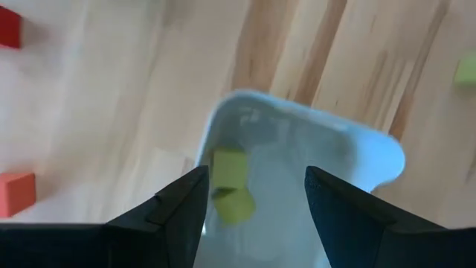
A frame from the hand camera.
How far should the jaws open to grab the yellow-green block at <228, 164>? Measure in m. A rough figure will do. Around 0.03 meters
Please report the distance between the lens and the small orange-red cube block at <17, 182>. Measure in m. A rough figure will do. Around 0.21 meters
